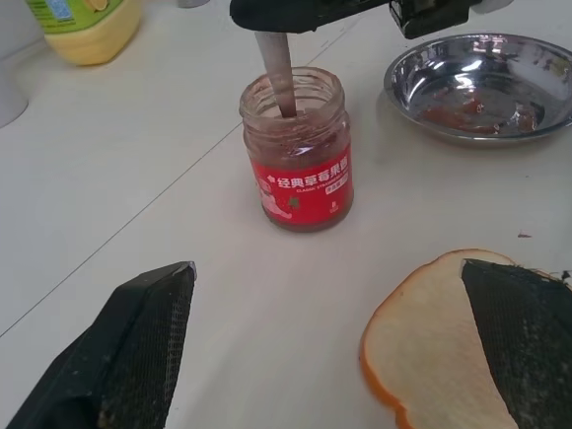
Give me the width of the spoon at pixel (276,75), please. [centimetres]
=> 1.3
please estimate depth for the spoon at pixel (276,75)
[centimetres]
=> 19.7
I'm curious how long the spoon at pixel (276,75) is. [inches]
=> 1.7
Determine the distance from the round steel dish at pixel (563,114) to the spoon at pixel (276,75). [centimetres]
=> 20.9
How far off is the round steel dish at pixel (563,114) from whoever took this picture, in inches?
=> 10.6
